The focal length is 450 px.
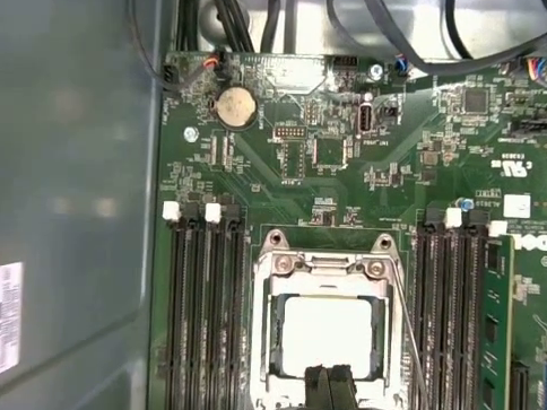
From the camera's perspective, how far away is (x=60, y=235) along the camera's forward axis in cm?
15.4

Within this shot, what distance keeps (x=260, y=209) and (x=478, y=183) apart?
0.112 meters

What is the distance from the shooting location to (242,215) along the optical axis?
0.232 meters

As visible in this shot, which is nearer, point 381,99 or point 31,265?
point 31,265

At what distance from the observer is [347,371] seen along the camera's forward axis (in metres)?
0.146

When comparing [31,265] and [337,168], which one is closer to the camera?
[31,265]

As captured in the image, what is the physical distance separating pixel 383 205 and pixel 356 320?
59 millimetres

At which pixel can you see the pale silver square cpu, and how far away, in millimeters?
(326, 337), 219 millimeters

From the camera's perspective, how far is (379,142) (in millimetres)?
227

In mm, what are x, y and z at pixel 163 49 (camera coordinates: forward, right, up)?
(238, -58, 82)

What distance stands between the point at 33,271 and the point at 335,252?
0.440 feet

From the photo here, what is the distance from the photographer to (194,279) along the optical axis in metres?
0.228

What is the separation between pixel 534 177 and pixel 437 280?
72 mm

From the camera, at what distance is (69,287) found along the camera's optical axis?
16.1 centimetres

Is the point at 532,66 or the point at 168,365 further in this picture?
the point at 168,365

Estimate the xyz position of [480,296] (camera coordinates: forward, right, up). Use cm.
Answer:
(21.5, 10.2, -4.5)

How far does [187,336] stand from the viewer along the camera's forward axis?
230mm

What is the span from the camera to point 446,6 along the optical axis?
23.1 cm
